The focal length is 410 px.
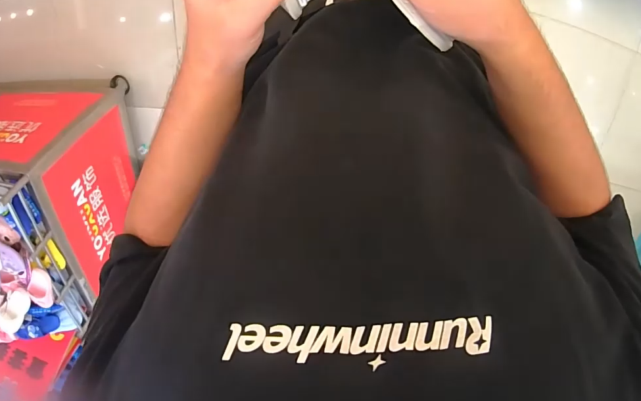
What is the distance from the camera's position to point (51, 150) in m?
1.12

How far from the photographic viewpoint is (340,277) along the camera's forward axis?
184 mm

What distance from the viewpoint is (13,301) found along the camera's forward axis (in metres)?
1.09

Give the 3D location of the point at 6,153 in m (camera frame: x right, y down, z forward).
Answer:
(-1.059, -0.170, 1.063)

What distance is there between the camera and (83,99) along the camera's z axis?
1.37 m

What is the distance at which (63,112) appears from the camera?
126.4 cm

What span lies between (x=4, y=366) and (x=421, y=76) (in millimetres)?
1948

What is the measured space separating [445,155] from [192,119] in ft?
0.62

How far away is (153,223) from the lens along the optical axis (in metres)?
0.34

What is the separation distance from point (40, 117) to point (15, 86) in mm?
512

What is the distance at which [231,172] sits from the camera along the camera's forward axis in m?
0.26

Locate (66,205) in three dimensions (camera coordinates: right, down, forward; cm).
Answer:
(-88.6, 1.4, 121.7)

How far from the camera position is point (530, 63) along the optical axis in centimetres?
23.3

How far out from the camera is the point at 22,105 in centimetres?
133.3

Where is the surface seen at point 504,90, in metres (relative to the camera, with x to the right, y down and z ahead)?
(0.137, -0.080, 0.268)
